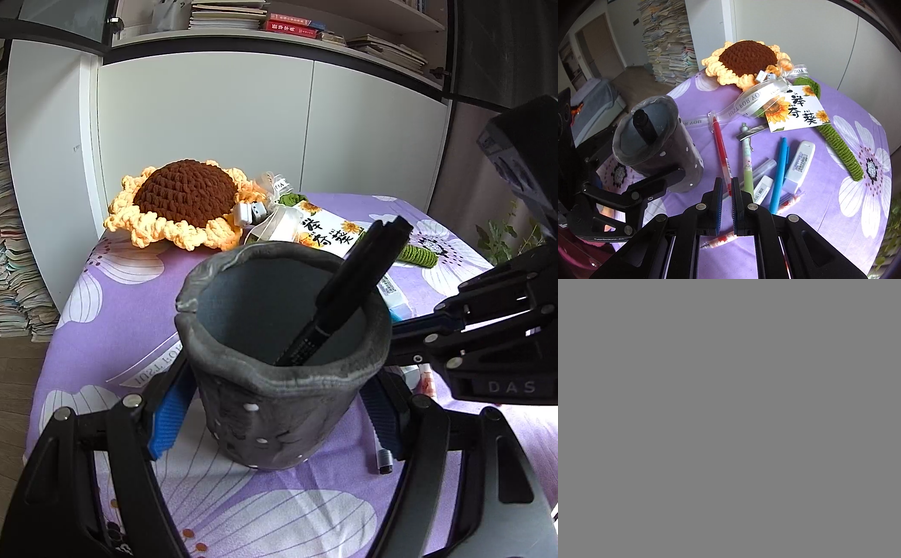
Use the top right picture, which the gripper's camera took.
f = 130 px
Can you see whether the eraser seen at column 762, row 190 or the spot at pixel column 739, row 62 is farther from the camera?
the spot at pixel column 739, row 62
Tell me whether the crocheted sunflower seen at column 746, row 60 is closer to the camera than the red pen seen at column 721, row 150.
nope
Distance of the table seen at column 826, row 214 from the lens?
approx. 124 mm
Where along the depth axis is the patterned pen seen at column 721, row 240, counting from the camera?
approx. 117 mm
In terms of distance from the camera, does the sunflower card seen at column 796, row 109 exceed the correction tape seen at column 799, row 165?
yep
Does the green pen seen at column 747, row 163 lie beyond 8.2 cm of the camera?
yep
